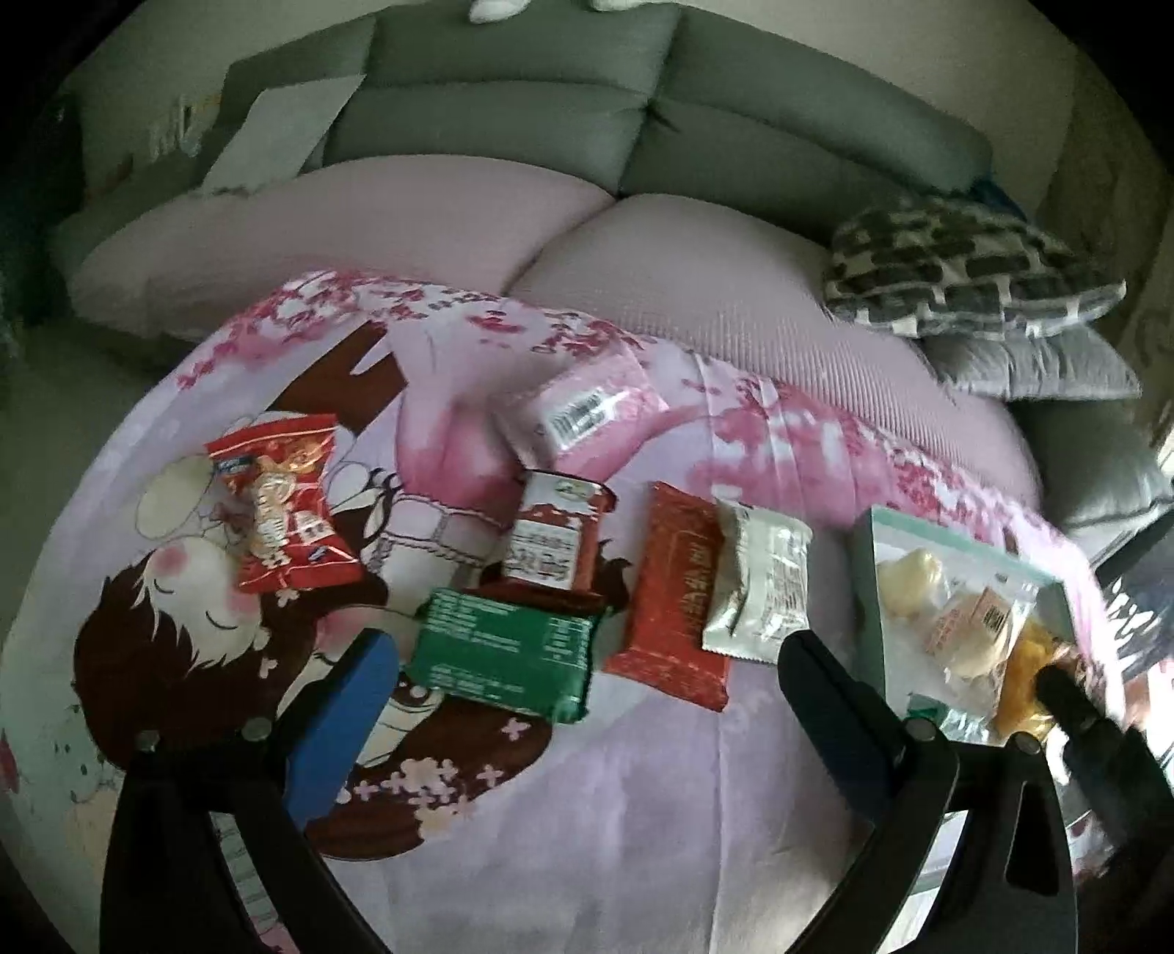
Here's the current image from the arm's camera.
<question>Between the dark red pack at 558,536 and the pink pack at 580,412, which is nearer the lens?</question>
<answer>dark red pack</answer>
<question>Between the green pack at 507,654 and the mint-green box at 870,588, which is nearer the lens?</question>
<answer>green pack</answer>
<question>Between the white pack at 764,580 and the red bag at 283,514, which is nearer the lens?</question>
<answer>red bag</answer>
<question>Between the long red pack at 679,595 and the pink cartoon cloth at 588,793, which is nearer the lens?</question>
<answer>pink cartoon cloth</answer>
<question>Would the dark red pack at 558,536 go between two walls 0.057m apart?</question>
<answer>Yes.</answer>
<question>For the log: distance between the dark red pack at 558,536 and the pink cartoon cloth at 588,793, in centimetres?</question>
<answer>11.7</answer>
